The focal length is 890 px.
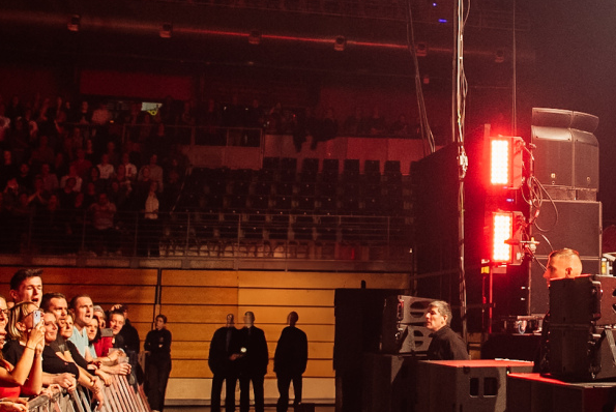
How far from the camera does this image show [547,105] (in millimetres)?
17068

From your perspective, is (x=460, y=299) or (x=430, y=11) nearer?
(x=460, y=299)

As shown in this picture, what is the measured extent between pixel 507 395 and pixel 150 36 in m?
13.8

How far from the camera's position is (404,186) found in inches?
657

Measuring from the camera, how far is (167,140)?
1709cm

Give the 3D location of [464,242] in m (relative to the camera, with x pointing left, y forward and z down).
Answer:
(-1.62, 9.05, 0.38)

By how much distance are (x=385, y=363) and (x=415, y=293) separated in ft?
11.4

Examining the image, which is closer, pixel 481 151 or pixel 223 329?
pixel 481 151

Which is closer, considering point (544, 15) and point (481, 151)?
point (481, 151)

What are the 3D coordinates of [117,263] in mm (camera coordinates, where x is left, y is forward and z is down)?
(3226, 15618, 972)

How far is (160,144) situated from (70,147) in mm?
1586

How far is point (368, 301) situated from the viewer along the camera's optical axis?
9999mm

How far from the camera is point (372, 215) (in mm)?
16075

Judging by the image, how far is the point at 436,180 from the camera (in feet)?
32.9

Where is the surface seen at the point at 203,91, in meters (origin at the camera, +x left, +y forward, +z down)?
(2.23, 19.34, -2.47)

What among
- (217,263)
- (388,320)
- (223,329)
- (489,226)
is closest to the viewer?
(388,320)

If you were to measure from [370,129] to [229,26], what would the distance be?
355cm

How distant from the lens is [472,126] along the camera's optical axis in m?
18.3

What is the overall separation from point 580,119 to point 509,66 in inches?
241

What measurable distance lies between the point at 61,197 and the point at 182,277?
2510 millimetres

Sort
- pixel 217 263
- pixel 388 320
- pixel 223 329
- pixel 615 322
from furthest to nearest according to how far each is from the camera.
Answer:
pixel 217 263 > pixel 223 329 > pixel 388 320 > pixel 615 322

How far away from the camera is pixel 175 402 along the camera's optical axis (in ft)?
52.6

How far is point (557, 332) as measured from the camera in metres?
4.37
